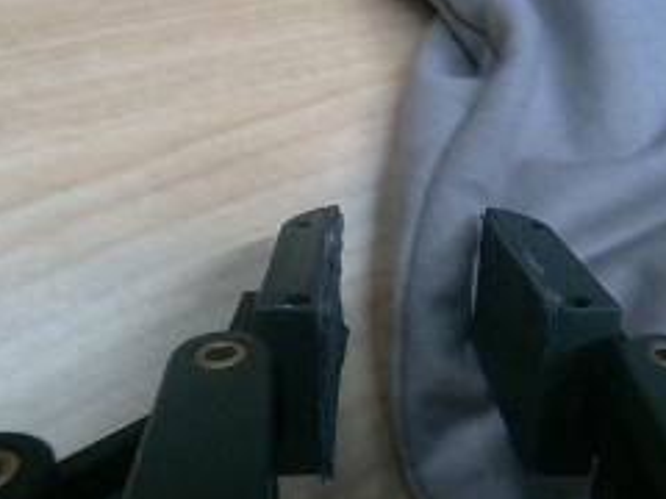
Question: At what distance from the camera does point (159, 106) appear? No need to be exact. Reply in plain English.
Answer: The camera is 129 millimeters from point (159, 106).

Question: how far apart point (475, 417) and the cloth at (656, 159)
No need to be exact. Reply in plain English.
Answer: 76 millimeters

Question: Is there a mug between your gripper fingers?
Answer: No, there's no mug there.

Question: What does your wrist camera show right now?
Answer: Two dark gripper fingers are open over the edge of a grey-blue piece of fabric lying on a light wood-grain surface.

